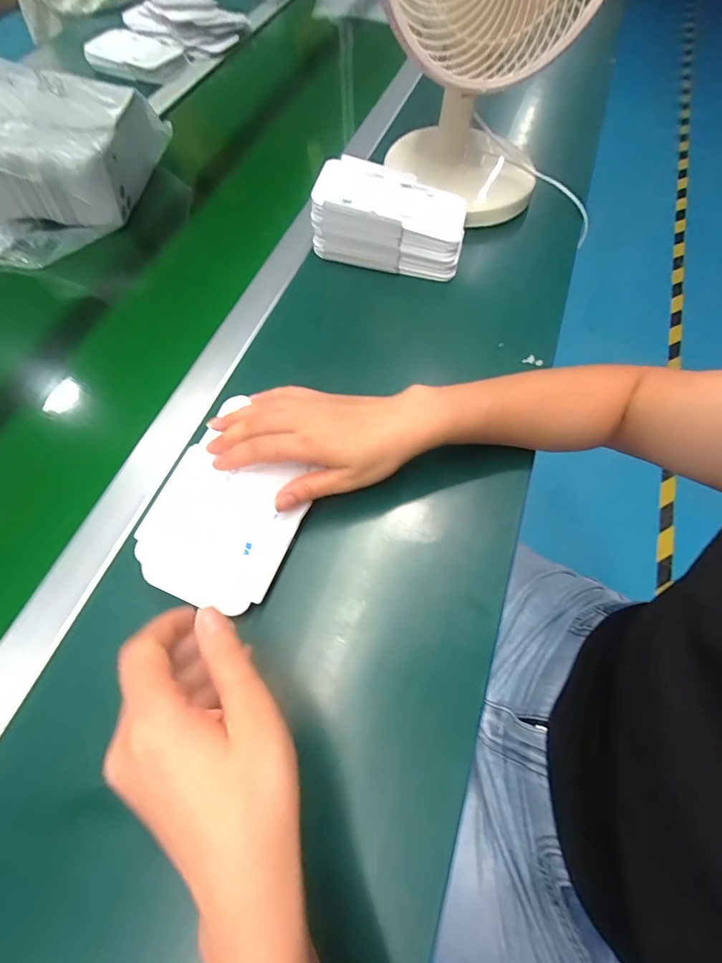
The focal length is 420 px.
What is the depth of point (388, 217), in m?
0.438
